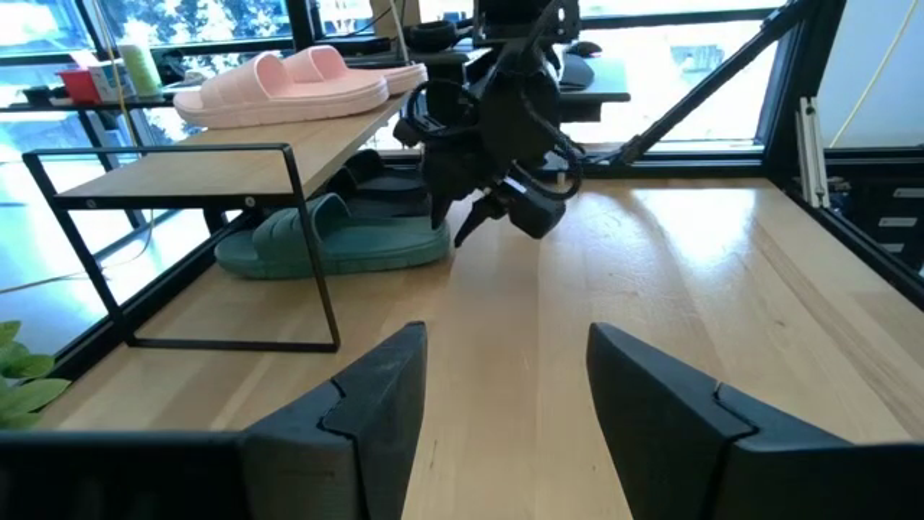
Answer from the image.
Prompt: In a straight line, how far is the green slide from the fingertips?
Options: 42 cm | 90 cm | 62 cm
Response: 42 cm

